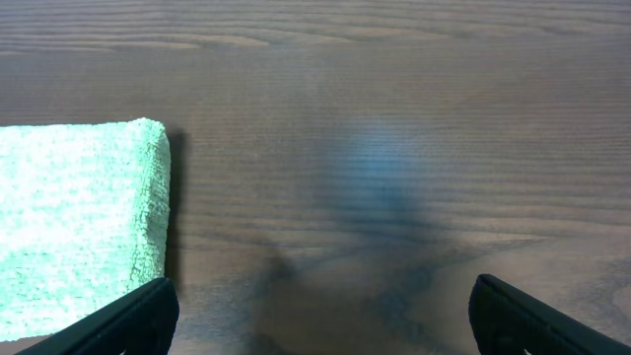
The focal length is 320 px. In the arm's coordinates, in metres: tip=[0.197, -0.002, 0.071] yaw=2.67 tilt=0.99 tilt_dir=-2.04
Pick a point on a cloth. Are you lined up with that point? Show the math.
Cloth: pixel (84, 172)
Spot straight below the gripper: (316, 323)
Gap right in the picture ≈ -0.124 m
Gap up in the picture ≈ 0.068 m
Picture right, in the arm's axes = (cos(yaw), sin(yaw)) = (cos(2.67), sin(2.67)) = (-0.891, 0.454)
Picture up, in the arm's axes = (-sin(yaw), cos(yaw)) = (-0.454, -0.891)
Move = gap right · picture right + gap up · picture up = -0.124 · (-0.891, 0.454) + 0.068 · (-0.454, -0.891) = (0.080, -0.117) m
Goal = tip + move = (0.197, -0.002) + (0.080, -0.117) = (0.277, -0.119) m
Length of the move = √(0.080² + (-0.117)²) = 0.142 m
Lined up (within 0.02 m)? 0.142 ≥ 0.02, so no
